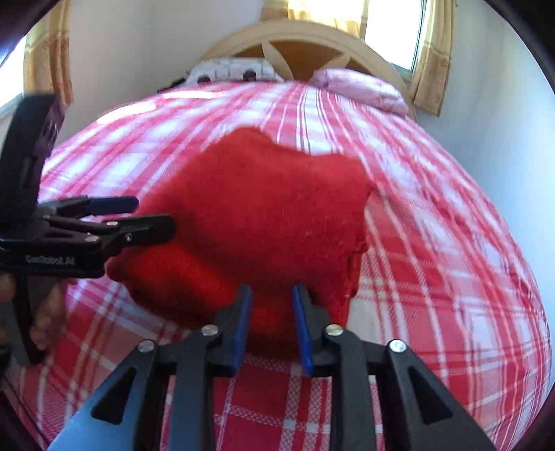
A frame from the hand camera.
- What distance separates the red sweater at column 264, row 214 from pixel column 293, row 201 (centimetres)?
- Roughly 2.5cm in a straight line.
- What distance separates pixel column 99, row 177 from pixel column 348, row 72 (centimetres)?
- Roughly 141.9cm in a straight line.
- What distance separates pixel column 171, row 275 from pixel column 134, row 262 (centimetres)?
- Roughly 3.2cm in a straight line.
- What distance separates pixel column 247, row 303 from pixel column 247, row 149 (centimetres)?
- Roughly 18.2cm in a straight line.
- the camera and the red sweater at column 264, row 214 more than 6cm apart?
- Yes.
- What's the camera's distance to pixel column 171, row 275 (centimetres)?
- Around 12.9cm.
